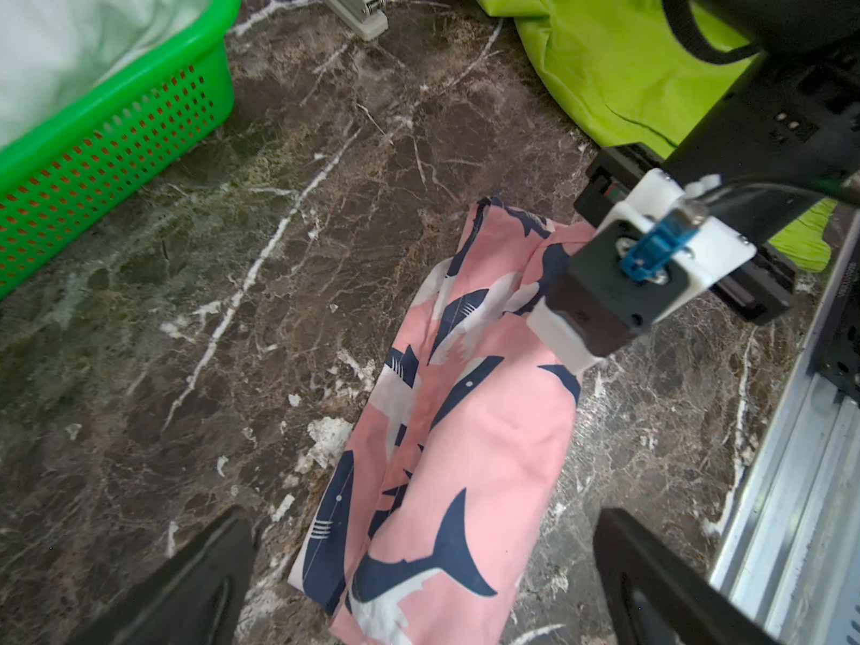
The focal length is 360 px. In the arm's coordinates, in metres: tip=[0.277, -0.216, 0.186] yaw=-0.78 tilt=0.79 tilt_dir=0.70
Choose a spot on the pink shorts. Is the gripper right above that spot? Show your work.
Pink shorts: at (457, 446)
Where the gripper would land: (411, 486)
Gap right in the picture ≈ 0.023 m
Gap up in the picture ≈ 0.019 m
Picture right, in the arm's axes = (cos(yaw), sin(yaw)) = (cos(-0.78), sin(-0.78)) = (0.711, -0.703)
Picture up, in the arm's axes = (-sin(yaw), cos(yaw)) = (0.703, 0.711)
Move = gap right × picture right + gap up × picture up = 0.023 × (0.711, -0.703) + 0.019 × (0.703, 0.711) = (0.030, -0.003) m
Target = tip + move = (0.277, -0.216) + (0.030, -0.003) = (0.307, -0.219) m
Length of the move = √(0.030² + (-0.003)²) = 0.030 m
Lined up (within 0.02 m)? 0.030 ≥ 0.02, so no
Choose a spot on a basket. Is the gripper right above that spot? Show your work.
Basket: at (88, 140)
Where the gripper would land: (411, 486)
Gap right in the picture ≈ -0.201 m
Gap up in the picture ≈ 0.185 m
Picture right, in the arm's axes = (cos(yaw), sin(yaw)) = (cos(-0.78), sin(-0.78)) = (0.711, -0.703)
Picture up, in the arm's axes = (-sin(yaw), cos(yaw)) = (0.703, 0.711)
Move = gap right × picture right + gap up × picture up = -0.201 × (0.711, -0.703) + 0.185 × (0.703, 0.711) = (-0.013, 0.273) m
Target = tip + move = (0.277, -0.216) + (-0.013, 0.273) = (0.264, 0.057) m
Length of the move = √((-0.013)² + 0.273²) = 0.273 m
Lined up (within 0.02 m)? 0.273 ≥ 0.02, so no
